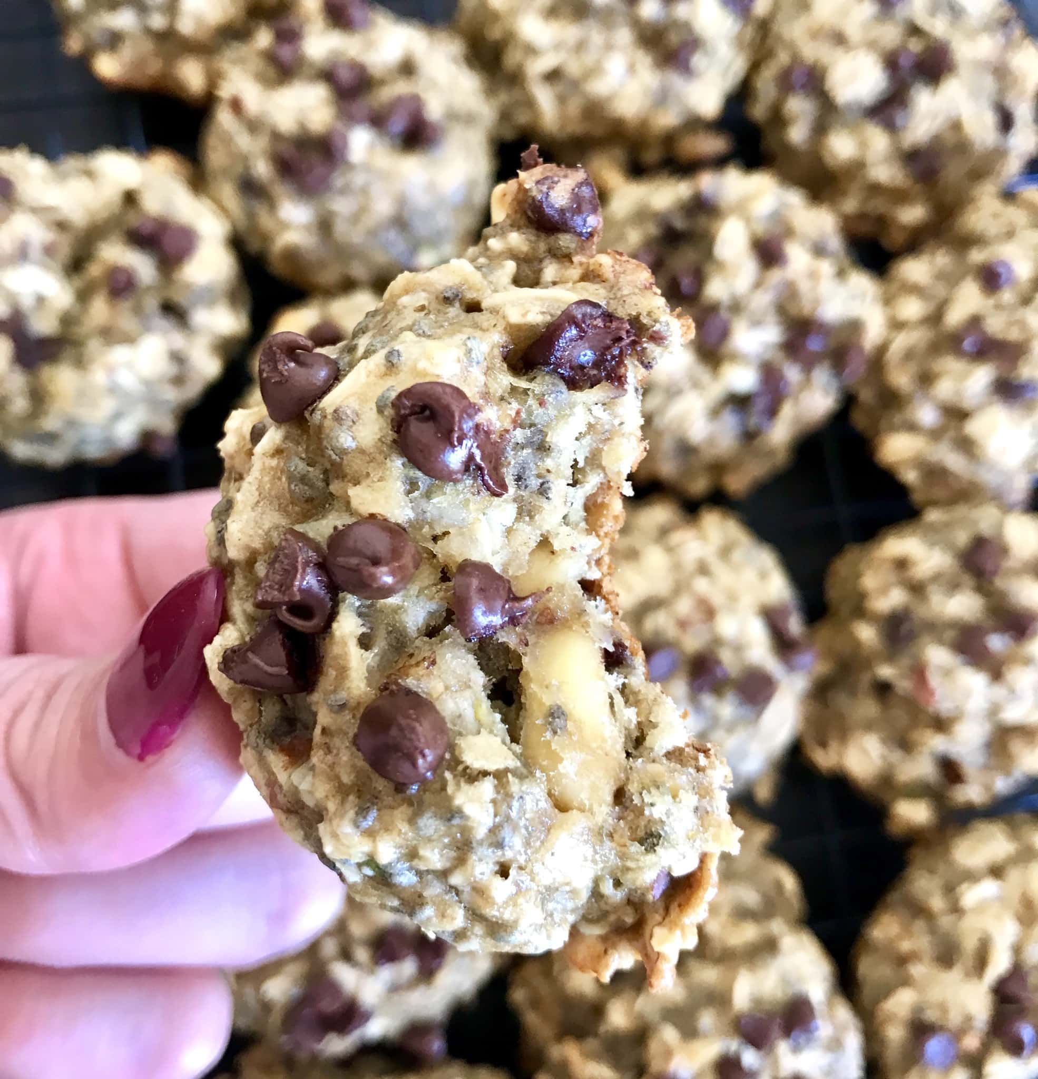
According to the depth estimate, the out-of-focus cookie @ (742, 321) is 22.6 centimeters from the camera.
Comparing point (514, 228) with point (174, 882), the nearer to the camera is point (514, 228).
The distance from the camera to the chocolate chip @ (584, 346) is 12.9 centimeters.
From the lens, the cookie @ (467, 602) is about 12.2 centimeters away.
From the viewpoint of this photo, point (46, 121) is 25.6 centimeters away.
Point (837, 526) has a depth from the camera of 26.6 centimeters.
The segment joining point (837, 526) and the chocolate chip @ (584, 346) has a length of 14.6 centimeters.
